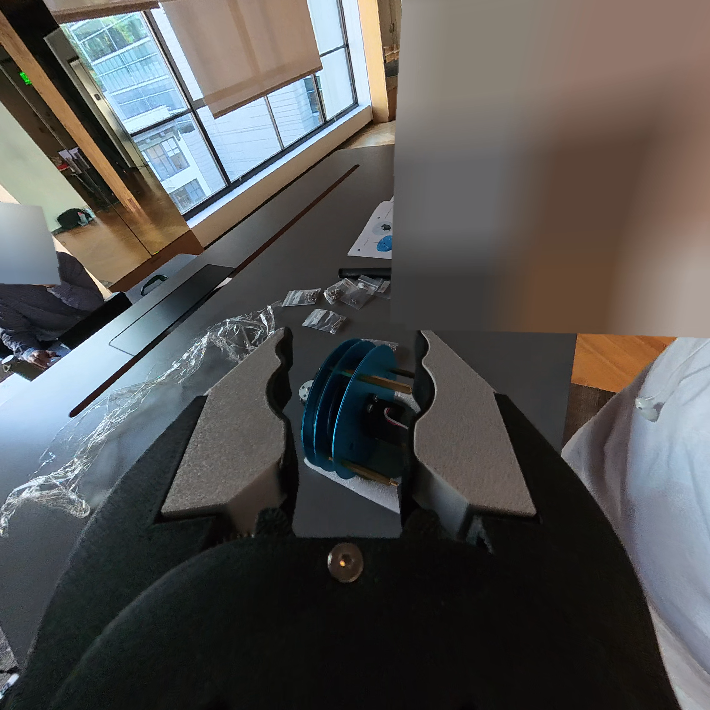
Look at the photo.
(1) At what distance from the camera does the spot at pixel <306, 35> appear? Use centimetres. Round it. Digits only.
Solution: 412
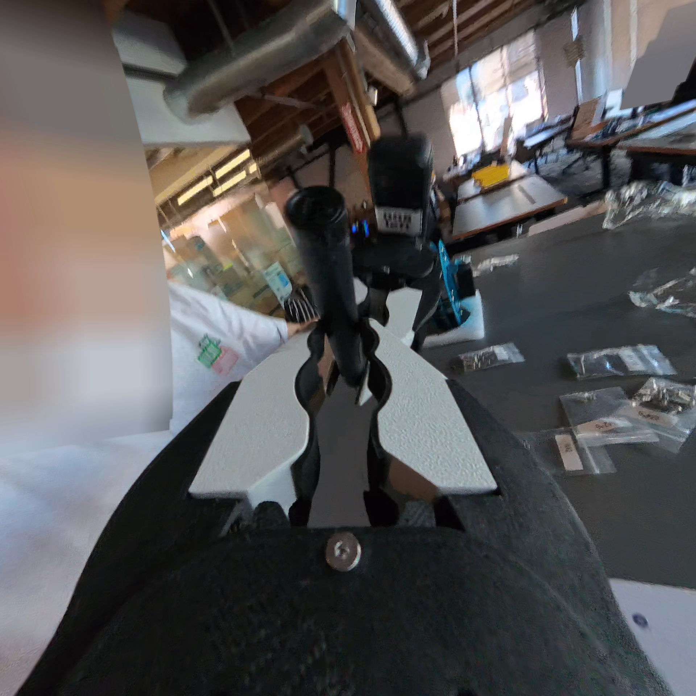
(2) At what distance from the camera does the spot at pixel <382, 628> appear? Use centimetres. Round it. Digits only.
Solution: 4
